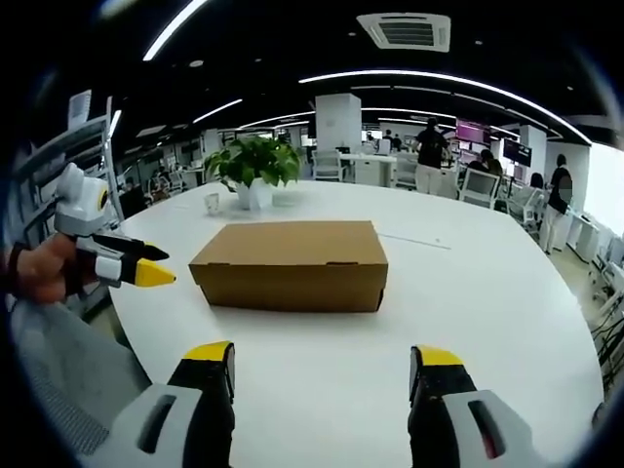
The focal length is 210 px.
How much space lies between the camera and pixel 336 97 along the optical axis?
14.430ft

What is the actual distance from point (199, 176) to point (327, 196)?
199.35 inches

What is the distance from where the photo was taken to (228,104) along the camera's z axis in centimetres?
398.5

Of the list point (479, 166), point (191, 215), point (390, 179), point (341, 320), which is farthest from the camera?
point (390, 179)

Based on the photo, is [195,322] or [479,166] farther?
[479,166]

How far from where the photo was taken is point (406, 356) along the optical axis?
0.747 feet

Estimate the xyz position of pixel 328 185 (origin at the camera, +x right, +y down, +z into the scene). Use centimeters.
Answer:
(3.8, -36.3, 110.8)

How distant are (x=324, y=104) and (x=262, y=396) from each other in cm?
601.3

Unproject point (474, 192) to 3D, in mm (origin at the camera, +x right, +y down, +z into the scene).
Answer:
(1874, -716, 1945)

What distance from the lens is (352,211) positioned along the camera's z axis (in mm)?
720

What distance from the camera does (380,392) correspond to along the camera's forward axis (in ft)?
0.616

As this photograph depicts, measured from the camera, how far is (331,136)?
16.063 ft

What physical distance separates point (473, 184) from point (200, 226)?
2.677 m

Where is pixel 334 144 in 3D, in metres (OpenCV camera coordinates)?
(0.363, -2.818, 4.950)

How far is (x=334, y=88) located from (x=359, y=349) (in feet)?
19.398

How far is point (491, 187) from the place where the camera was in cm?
176.0

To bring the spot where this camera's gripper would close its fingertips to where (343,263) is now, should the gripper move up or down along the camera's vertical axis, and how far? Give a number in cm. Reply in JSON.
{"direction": "up", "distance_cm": 3.9}

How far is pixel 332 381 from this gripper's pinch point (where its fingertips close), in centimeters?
12.6

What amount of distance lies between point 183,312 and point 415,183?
10.174 ft

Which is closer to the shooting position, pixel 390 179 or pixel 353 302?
pixel 353 302

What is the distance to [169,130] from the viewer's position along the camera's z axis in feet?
12.930

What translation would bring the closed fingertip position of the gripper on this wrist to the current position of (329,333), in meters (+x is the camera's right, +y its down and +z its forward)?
(0.000, 0.060, 0.144)

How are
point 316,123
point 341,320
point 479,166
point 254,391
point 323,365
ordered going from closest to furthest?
1. point 254,391
2. point 323,365
3. point 341,320
4. point 479,166
5. point 316,123

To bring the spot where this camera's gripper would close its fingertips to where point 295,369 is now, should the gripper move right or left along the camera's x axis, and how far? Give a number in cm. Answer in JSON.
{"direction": "left", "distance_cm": 4.2}

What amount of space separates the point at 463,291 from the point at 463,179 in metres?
2.413

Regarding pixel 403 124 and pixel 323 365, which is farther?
pixel 403 124

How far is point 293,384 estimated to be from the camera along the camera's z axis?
0.204m
